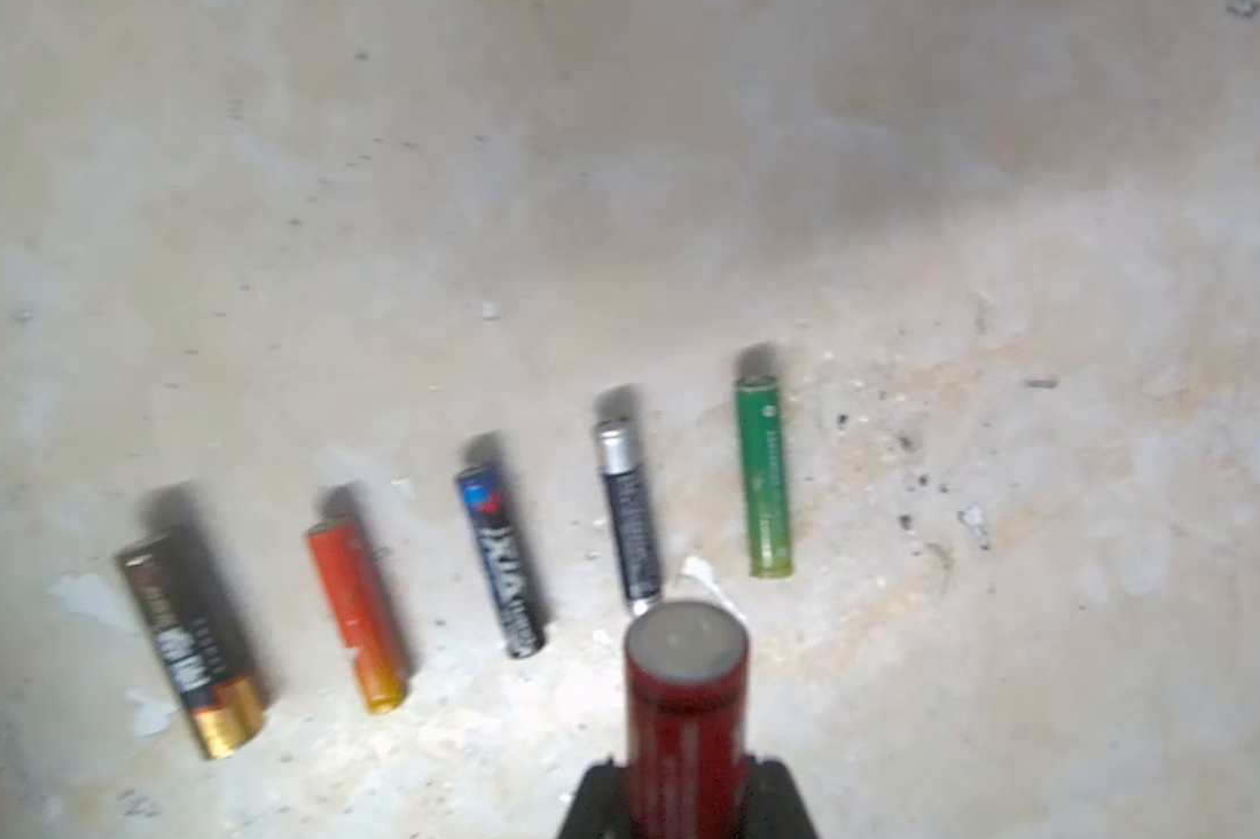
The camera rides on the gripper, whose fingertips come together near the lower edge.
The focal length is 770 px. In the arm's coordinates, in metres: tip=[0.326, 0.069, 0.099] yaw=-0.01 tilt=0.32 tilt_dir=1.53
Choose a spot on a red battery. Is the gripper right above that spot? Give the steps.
Red battery: at (686, 648)
Spot straight below the gripper: (688, 818)
Gap right in the image: about -0.001 m
Gap up in the image: about 0.028 m
Image right, in the arm's axes = (cos(yaw), sin(yaw)) = (cos(-0.01), sin(-0.01)) = (1.000, -0.010)
Image up, in the arm's axes = (-sin(yaw), cos(yaw)) = (0.010, 1.000)
Move = gap right * image right + gap up * image up = -0.001 * (1.000, -0.010) + 0.028 * (0.010, 1.000) = (-0.001, 0.028) m
Target = tip + move = (0.326, 0.069) + (-0.001, 0.028) = (0.325, 0.097) m
Length of the move = sqrt((-0.001)^2 + 0.028^2) = 0.028 m
Lined up (within 0.02 m)? 0.028 >= 0.02, so no
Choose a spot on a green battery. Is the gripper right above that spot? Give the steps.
Green battery: at (756, 390)
Spot straight below the gripper: (688, 818)
Gap right in the image: about 0.019 m
Gap up in the image: about 0.036 m
Image right, in the arm's axes = (cos(yaw), sin(yaw)) = (cos(-0.01), sin(-0.01)) = (1.000, -0.010)
Image up, in the arm's axes = (-sin(yaw), cos(yaw)) = (0.010, 1.000)
Move = gap right * image right + gap up * image up = 0.019 * (1.000, -0.010) + 0.036 * (0.010, 1.000) = (0.019, 0.036) m
Target = tip + move = (0.326, 0.069) + (0.019, 0.036) = (0.345, 0.105) m
Length of the move = sqrt(0.019^2 + 0.036^2) = 0.041 m
Lined up (within 0.02 m)? 0.041 >= 0.02, so no
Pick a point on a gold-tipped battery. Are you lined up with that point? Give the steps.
Gold-tipped battery: at (166, 566)
Spot straight below the gripper: (688, 818)
Gap right in the image: about -0.109 m
Gap up in the image: about 0.000 m
Image right, in the arm's axes = (cos(yaw), sin(yaw)) = (cos(-0.01), sin(-0.01)) = (1.000, -0.010)
Image up, in the arm's axes = (-sin(yaw), cos(yaw)) = (0.010, 1.000)
Move = gap right * image right + gap up * image up = -0.109 * (1.000, -0.010) + 0.000 * (0.010, 1.000) = (-0.109, 0.001) m
Target = tip + move = (0.326, 0.069) + (-0.109, 0.001) = (0.217, 0.070) m
Length of the move = sqrt((-0.109)^2 + 0.001^2) = 0.109 m
Lined up (within 0.02 m)? 0.109 >= 0.02, so no
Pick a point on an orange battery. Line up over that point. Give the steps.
Orange battery: at (335, 542)
Spot straight below the gripper: (688, 818)
Gap right in the image: about -0.074 m
Gap up in the image: about 0.004 m
Image right, in the arm's axes = (cos(yaw), sin(yaw)) = (cos(-0.01), sin(-0.01)) = (1.000, -0.010)
Image up, in the arm's axes = (-sin(yaw), cos(yaw)) = (0.010, 1.000)
Move = gap right * image right + gap up * image up = -0.074 * (1.000, -0.010) + 0.004 * (0.010, 1.000) = (-0.074, 0.005) m
Target = tip + move = (0.326, 0.069) + (-0.074, 0.005) = (0.252, 0.074) m
Length of the move = sqrt((-0.074)^2 + 0.005^2) = 0.074 m
Lined up already (within 0.02 m)? 0.074 >= 0.02, so no
